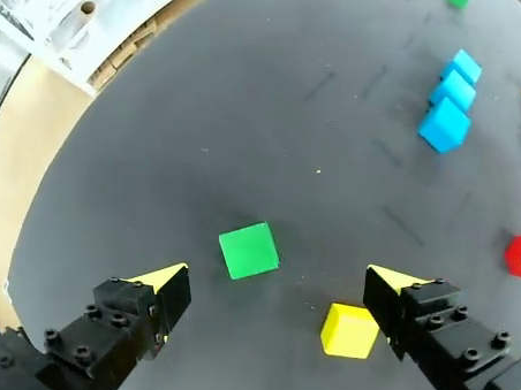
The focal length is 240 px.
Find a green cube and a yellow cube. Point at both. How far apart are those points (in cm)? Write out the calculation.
Green cube: pixel (248, 249), depth ≈ 14.4 cm
Yellow cube: pixel (350, 329), depth ≈ 13.1 cm
Difference across the image ≈ 8.5 cm
Depth difference = 14.4 - 13.1 = 1.3 cm
Distance = √(difference across the image² + depth difference²) = √(8.5² + 1.3²) = 8.6 cm
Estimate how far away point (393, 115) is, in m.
0.183
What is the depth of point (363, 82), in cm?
19.0
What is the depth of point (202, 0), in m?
0.221
